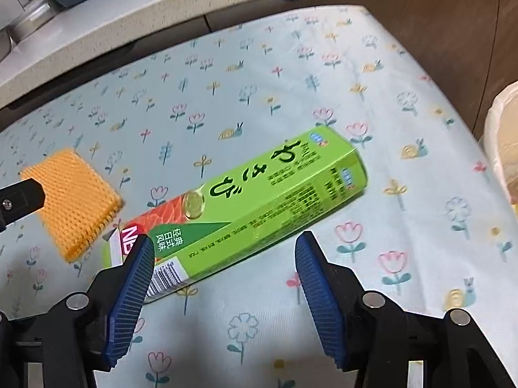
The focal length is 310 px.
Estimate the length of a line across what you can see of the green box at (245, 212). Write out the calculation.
Actual size ≈ 5.1 cm
Edges: (224, 172), (264, 248)
Size in the image = √((264 − 224)² + (248 − 172)²) = 86 px
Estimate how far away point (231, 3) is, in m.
0.363
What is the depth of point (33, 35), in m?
0.656
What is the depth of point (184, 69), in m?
0.341
